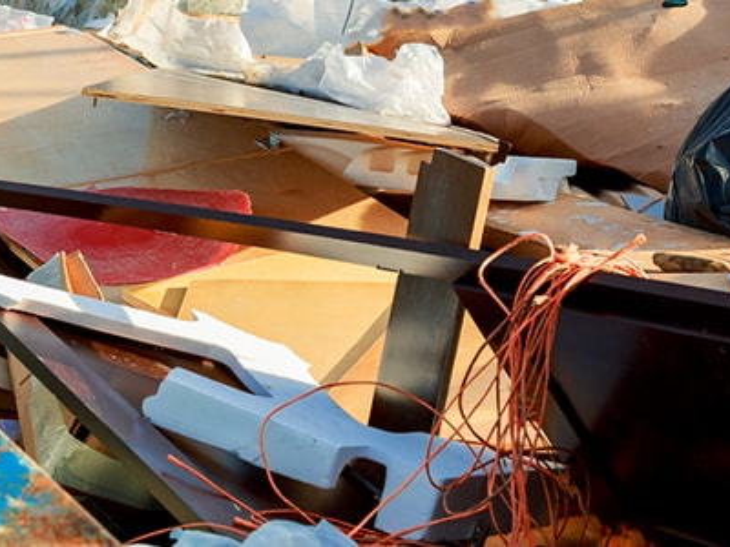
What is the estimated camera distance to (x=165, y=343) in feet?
7.31

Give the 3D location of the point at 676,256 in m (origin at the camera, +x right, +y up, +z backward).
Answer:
(0.59, 0.03, -2.78)

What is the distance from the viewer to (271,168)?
11.7 ft

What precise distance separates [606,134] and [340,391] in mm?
1825

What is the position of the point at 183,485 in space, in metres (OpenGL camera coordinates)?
(-0.23, -0.27, -1.78)

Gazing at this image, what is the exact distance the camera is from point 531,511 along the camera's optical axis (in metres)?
1.90

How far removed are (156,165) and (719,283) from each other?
57.7 inches

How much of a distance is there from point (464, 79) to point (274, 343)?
2045mm

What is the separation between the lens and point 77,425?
213cm

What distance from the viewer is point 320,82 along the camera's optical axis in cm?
373

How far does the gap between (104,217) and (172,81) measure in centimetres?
148

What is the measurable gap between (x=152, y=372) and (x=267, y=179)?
4.72 feet

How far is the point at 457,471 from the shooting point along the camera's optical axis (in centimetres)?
185

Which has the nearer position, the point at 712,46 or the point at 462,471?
the point at 462,471

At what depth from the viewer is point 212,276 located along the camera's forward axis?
9.49 ft

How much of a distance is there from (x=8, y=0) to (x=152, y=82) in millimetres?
4858

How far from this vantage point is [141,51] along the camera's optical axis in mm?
4355

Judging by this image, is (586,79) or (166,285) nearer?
(166,285)

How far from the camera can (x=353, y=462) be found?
1915mm

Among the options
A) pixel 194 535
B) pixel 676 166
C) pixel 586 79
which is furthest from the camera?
pixel 586 79

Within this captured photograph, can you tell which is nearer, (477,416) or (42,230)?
(477,416)

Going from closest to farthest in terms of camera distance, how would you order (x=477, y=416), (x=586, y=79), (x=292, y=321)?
(x=477, y=416) < (x=292, y=321) < (x=586, y=79)

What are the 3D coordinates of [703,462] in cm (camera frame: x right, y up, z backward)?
(38, -22, -167)
